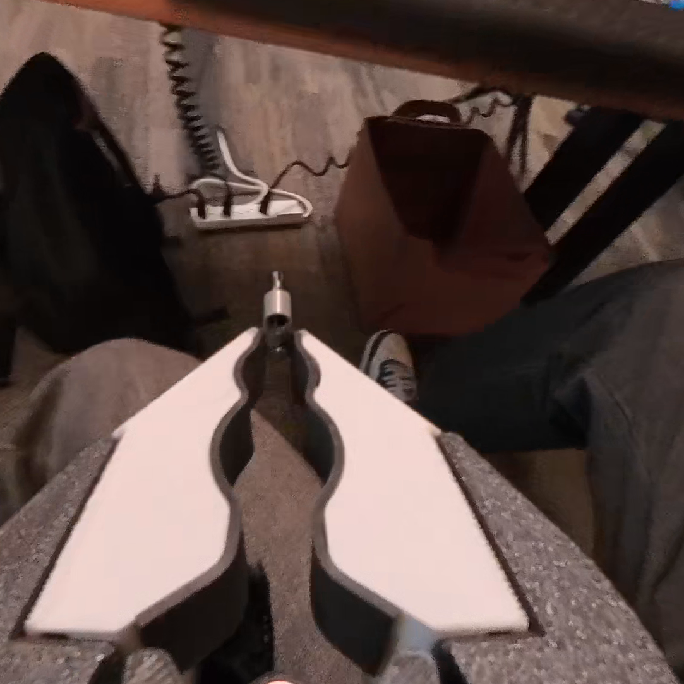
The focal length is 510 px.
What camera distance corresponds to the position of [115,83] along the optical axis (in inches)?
53.34

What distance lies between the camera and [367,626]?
0.068 metres

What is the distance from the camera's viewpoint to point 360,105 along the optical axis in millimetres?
1666

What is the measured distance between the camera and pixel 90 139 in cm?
65.6

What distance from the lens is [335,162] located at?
1372 mm

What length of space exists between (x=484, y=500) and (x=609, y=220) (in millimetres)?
1070

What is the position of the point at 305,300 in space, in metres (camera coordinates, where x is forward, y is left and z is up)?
(1.122, 0.088, 0.086)

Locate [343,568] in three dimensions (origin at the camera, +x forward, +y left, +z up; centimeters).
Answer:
(6.9, 0.0, -3.2)

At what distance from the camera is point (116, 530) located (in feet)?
0.231

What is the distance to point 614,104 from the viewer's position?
1.485 ft

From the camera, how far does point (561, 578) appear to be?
7.1cm

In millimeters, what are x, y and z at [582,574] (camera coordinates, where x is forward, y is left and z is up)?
(72, -33, -32)

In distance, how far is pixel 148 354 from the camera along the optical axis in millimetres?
285
